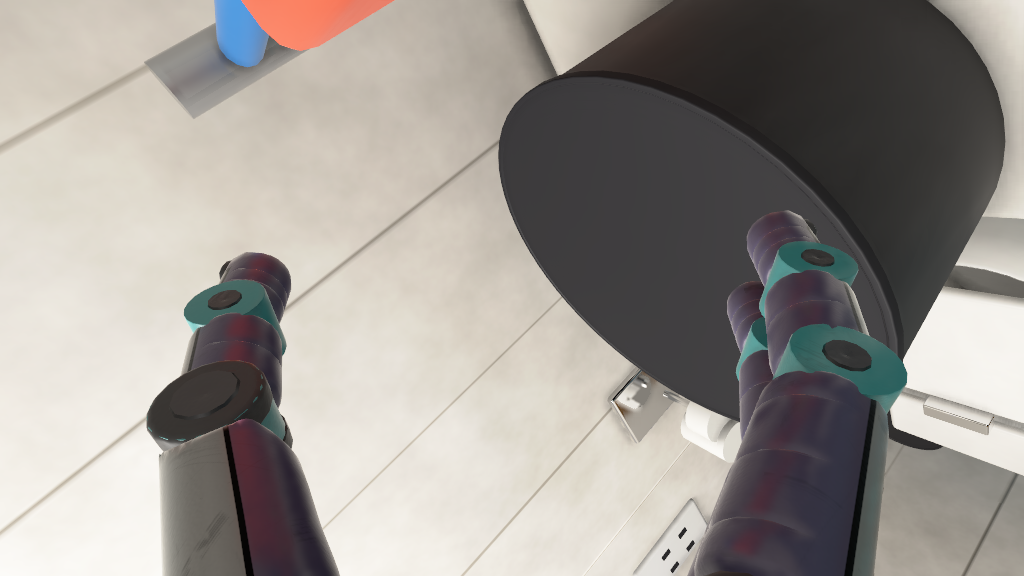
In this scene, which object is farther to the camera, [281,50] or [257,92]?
[257,92]

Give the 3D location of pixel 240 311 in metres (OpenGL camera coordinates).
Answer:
(-0.055, -0.005, -0.096)

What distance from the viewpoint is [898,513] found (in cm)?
171.9

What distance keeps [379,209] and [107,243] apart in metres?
0.307

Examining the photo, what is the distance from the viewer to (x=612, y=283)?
567mm

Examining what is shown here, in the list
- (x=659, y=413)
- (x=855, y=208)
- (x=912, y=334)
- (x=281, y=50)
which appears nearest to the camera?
(x=855, y=208)

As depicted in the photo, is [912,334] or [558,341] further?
[558,341]

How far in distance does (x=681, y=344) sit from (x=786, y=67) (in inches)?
11.97

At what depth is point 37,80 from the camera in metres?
0.476

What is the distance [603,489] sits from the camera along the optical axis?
3.480ft

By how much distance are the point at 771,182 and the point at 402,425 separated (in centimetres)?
64.2

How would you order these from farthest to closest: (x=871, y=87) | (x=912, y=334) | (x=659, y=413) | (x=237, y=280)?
(x=659, y=413)
(x=912, y=334)
(x=871, y=87)
(x=237, y=280)

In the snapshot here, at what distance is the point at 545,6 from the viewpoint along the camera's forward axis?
0.678 metres

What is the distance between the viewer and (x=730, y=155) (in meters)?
0.318

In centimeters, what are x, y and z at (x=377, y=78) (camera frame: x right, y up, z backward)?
(-18.2, 28.3, -64.3)

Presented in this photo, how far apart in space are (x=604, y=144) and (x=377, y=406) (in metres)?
0.534

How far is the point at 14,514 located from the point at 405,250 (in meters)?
0.535

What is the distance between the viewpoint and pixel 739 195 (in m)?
0.336

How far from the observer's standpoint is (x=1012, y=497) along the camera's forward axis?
160.0 cm

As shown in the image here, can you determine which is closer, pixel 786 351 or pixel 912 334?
pixel 786 351

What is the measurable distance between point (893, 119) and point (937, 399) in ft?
3.929

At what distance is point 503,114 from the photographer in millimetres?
752

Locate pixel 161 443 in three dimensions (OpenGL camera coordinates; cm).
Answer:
(-5.2, -2.3, -7.1)
